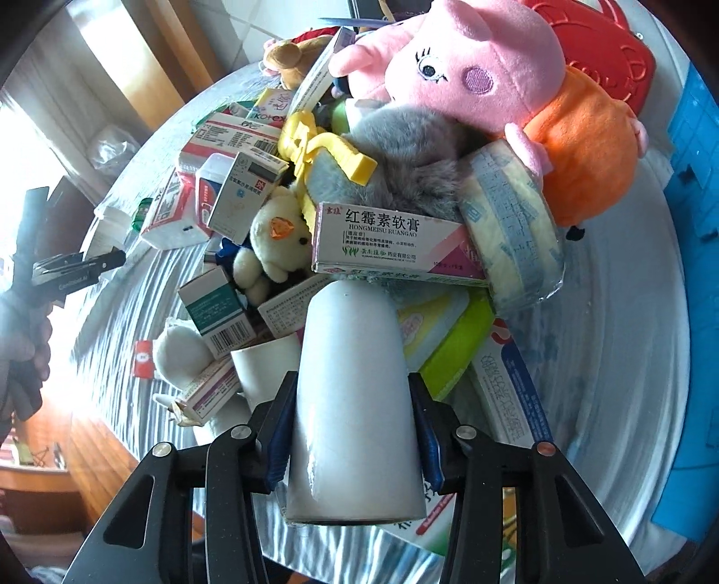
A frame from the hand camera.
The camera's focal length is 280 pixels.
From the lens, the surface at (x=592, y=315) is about 19.2 centimetres away.
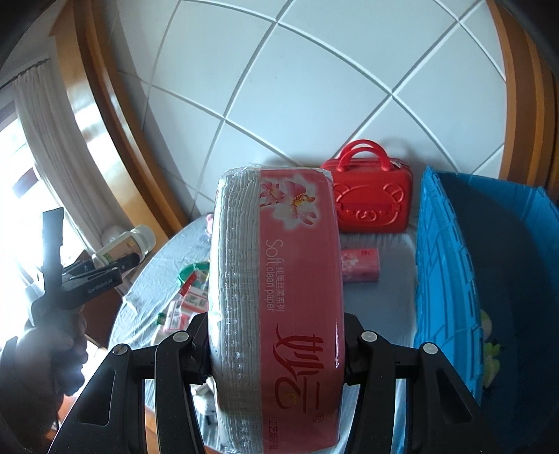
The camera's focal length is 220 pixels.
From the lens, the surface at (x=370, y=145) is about 56.8 centimetres away.
